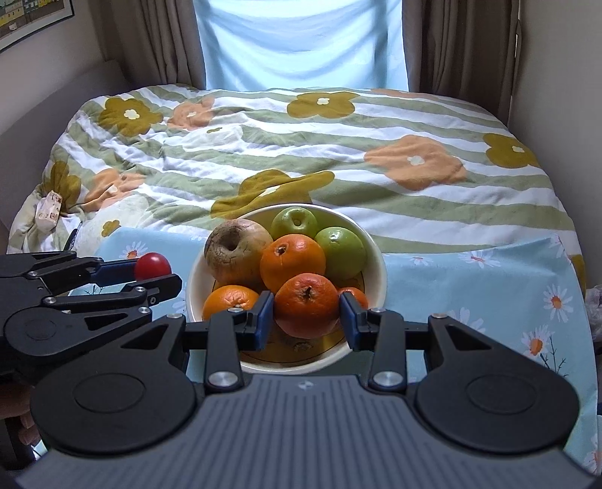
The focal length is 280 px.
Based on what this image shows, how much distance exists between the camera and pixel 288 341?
222mm

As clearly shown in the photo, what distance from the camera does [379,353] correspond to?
0.229 feet

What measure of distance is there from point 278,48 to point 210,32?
0.413 m

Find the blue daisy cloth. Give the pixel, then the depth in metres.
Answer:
(489,285), 0.264 metres

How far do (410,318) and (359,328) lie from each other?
18.6 centimetres

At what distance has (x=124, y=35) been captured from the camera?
3.381 feet

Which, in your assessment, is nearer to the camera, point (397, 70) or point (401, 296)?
point (401, 296)

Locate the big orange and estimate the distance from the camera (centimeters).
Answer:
[292, 260], 22.3 centimeters

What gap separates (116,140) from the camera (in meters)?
0.923

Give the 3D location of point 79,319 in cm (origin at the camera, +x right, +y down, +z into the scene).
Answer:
(-11.1, 4.3, 10.0)

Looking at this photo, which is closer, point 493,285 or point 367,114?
point 493,285

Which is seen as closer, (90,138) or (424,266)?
(424,266)

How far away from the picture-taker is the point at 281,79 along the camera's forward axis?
1.364 meters

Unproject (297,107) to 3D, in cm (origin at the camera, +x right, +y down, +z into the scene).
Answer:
(-2.6, -46.8, 98.4)

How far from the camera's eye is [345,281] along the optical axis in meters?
0.272

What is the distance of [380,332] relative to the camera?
82 mm

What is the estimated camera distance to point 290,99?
1036 mm

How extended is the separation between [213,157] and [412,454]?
91.5 centimetres

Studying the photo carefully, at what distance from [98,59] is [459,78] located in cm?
198.6
